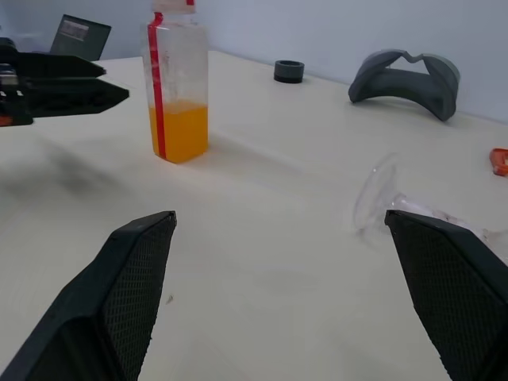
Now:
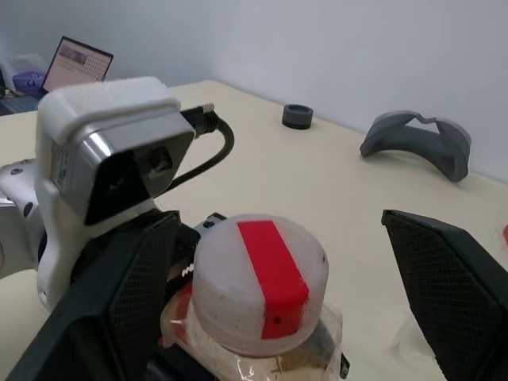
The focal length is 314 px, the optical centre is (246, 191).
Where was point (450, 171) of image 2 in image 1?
[439, 110]
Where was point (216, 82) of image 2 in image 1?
[212, 50]
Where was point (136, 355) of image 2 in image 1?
on the gripper
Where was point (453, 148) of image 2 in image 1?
[442, 86]
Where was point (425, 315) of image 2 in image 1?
on the gripper
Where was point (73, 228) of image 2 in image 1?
out of view
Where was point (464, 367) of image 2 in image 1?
on the gripper
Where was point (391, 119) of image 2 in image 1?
[377, 58]
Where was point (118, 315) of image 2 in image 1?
on the gripper
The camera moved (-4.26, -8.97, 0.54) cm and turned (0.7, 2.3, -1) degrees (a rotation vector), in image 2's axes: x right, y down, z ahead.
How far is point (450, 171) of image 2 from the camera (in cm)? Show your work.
Match in image 1: (439, 110)
Lens distortion: small
With the camera's turn undone = (439, 110) rotated by (-0.7, -2.3, 1) degrees = (423, 119)
Shift in y = 119 − 171 = -52 px
Pixels from centre = 119 − 191 = -72 px
Depth = (focal length × move down − pixels from centre × move ahead) ÷ shift = (314 × (-8.97) − (-72) × 0.54) ÷ (-52) = (-2816.58 − (-38.88)) ÷ (-52) = -2777.7 ÷ (-52) = 53.4 cm
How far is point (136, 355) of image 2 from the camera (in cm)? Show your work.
Match in image 1: it moves with the camera, so can't triangulate
Depth by eye ≈ 6.7 cm
